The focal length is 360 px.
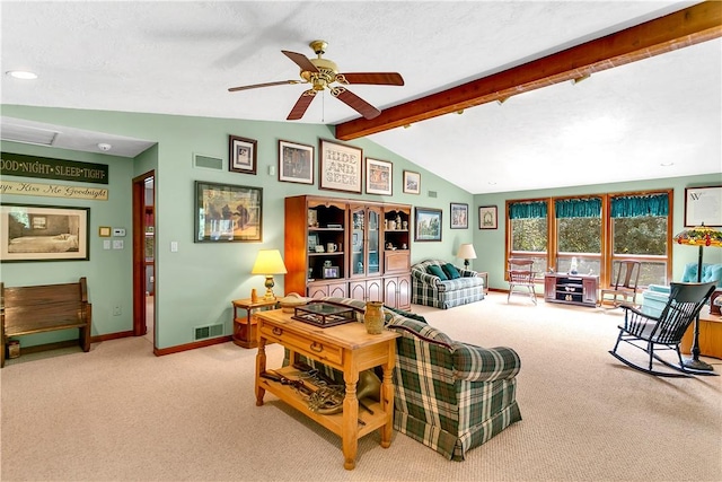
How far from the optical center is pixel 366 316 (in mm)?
2268

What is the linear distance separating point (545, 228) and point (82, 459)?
27.0ft

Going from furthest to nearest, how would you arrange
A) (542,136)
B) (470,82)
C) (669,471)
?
(542,136)
(470,82)
(669,471)

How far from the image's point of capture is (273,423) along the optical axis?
260 cm

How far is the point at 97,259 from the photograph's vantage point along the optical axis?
4.48 metres

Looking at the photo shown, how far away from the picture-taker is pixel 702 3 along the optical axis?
2.54 meters

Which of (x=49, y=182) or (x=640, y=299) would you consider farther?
(x=640, y=299)

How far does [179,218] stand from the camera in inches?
164

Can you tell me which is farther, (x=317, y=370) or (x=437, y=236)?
(x=437, y=236)

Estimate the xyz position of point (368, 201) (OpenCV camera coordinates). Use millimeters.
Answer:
(117, -628, 5770)

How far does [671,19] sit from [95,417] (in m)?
5.16

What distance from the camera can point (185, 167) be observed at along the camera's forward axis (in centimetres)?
420

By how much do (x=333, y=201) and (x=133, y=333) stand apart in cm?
317

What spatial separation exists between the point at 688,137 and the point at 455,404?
17.0 ft

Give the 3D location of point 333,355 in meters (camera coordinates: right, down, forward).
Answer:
(-0.17, 0.68, 2.17)

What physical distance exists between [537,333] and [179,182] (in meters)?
4.99

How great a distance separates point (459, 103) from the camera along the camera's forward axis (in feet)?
13.2

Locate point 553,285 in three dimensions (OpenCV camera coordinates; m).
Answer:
(3.78, 0.86, 7.13)

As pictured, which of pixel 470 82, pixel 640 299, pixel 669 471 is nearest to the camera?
pixel 669 471

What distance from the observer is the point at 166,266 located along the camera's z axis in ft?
13.3

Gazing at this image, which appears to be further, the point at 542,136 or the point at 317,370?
the point at 542,136

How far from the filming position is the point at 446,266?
7.41 m

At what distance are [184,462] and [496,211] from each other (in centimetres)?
791
